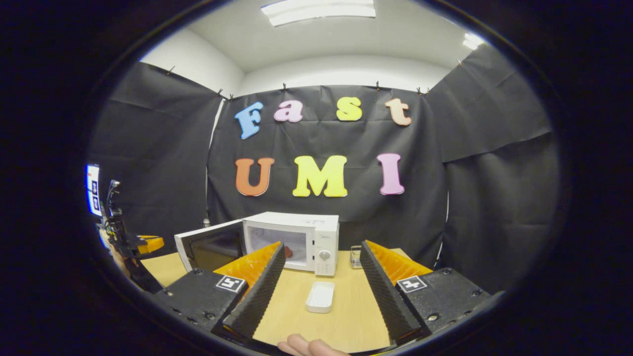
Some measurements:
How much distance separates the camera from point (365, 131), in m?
Around 1.059 m.
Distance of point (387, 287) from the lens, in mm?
Roughly 69 mm from the viewpoint.
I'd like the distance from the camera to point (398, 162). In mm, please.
Maybe 974 mm.
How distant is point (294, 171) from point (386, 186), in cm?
roughly 63.1 cm
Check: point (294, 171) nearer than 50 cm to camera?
No.
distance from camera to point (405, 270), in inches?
Point (405, 270) sits about 3.3 in away.
